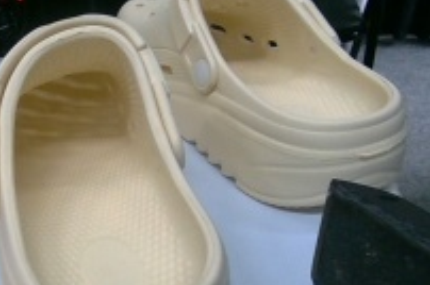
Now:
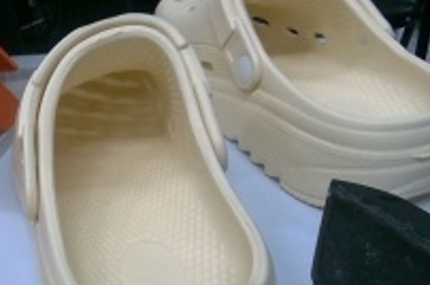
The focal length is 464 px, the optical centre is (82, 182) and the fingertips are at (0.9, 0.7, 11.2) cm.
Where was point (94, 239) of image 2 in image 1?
[54, 236]
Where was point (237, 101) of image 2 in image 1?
[195, 103]
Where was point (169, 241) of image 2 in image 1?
[128, 237]
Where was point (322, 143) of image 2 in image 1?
[275, 143]
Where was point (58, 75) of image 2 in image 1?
[19, 72]
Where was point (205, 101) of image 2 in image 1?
[163, 100]
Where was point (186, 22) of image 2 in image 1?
[146, 27]
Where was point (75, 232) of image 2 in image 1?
[35, 230]
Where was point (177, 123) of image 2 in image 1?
[136, 123]
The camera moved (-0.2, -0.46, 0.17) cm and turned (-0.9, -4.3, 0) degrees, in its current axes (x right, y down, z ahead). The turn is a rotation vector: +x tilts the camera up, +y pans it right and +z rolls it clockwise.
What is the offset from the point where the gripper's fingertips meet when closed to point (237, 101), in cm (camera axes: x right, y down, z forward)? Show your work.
In image 1: (195, 103)
Lens distortion: small
Without the rotation = (195, 103) rotated by (0.9, 4.3, 0) degrees = (233, 94)
Disparity in y = 94 - 101 = -7 px, too small to triangulate
Depth by eye ≈ 28.5 cm
Right of the camera = (x - centre x) * depth / focal length = (237 - 82) * 28.5 / 464 = 9.5 cm
Down from the camera = (y - centre y) * depth / focal length = (101 - 182) * 28.5 / 464 = -5.0 cm
From the fingertips = (right, down, depth) - fingertips = (9.5, -5.0, 28.5) - (0.9, 0.7, 11.2) = (8.6, -5.7, 17.3) cm
Is that point where the fingertips would close? no
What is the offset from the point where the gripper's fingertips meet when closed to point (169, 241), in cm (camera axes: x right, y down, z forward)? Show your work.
In image 1: (128, 237)
Lens distortion: small
Without the rotation = (128, 237) rotated by (0.9, 4.3, 0) degrees = (163, 230)
Disparity in y = 230 - 241 = -11 px
Pixels from centre = 230 - 182 = 48 px
Depth = (focal length * move down - pixels from centre * move ahead) / disparity = (464 * (-0.46) - 48 * 0.17) / (-11) = (-213.44 - 8.16) / (-11) = -221.6 / (-11) = 20.1 cm
Right of the camera = (x - centre x) * depth / focal length = (169 - 82) * 20.1 / 464 = 3.8 cm
Down from the camera = (y - centre y) * depth / focal length = (241 - 182) * 20.1 / 464 = 2.6 cm
From the fingertips = (right, down, depth) - fingertips = (3.8, 2.6, 20.1) - (0.9, 0.7, 11.2) = (2.9, 1.9, 8.9) cm
Is that point where the fingertips would close? no
